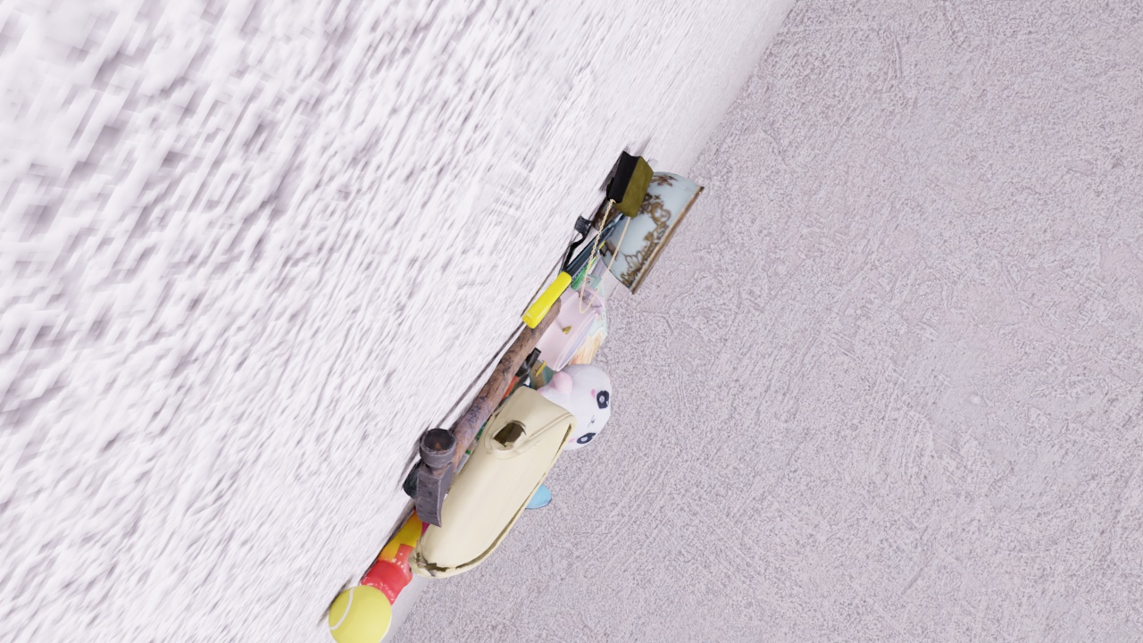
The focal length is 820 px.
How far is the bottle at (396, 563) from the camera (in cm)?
102.3
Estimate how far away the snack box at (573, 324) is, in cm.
132.0
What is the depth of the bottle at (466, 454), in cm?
112.1
